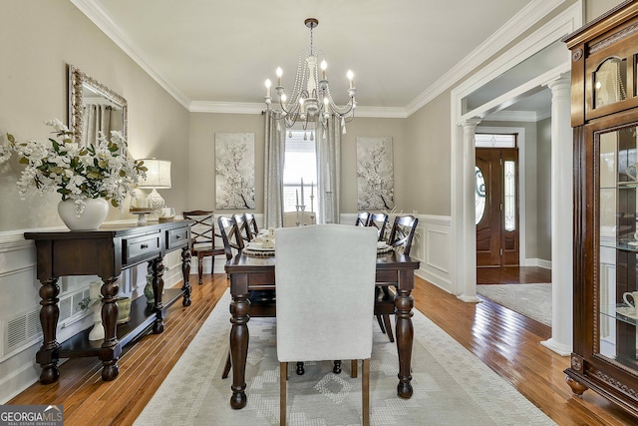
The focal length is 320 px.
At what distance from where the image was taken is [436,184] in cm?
439

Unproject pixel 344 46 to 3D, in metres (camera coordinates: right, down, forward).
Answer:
(0.25, -1.66, 3.23)

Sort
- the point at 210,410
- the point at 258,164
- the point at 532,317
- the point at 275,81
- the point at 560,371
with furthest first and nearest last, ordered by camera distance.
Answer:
the point at 258,164 → the point at 275,81 → the point at 532,317 → the point at 560,371 → the point at 210,410

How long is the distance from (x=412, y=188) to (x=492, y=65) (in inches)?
88.0

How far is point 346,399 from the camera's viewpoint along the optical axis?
5.83 ft

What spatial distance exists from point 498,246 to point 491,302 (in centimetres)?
239

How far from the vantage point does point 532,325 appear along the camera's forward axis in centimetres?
290

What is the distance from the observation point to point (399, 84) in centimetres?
429

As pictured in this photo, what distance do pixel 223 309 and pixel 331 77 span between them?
2989mm

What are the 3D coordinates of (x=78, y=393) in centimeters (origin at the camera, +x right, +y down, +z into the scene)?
(-136, 102, 183)

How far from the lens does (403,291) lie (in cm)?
177

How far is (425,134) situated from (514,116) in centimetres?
202

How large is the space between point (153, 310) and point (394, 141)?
4.29m

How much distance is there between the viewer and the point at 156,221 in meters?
3.02

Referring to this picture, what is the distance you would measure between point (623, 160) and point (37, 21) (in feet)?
11.5

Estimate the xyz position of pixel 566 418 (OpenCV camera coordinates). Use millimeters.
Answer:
(1229, 1019, 1605)

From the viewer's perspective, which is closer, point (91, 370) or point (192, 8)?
point (91, 370)

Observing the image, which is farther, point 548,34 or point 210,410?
point 548,34

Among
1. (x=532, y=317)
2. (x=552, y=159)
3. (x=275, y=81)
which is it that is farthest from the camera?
(x=275, y=81)

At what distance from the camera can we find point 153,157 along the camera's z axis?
3764mm

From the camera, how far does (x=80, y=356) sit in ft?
6.54

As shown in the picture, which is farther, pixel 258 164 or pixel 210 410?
pixel 258 164

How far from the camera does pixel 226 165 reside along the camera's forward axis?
16.8 feet
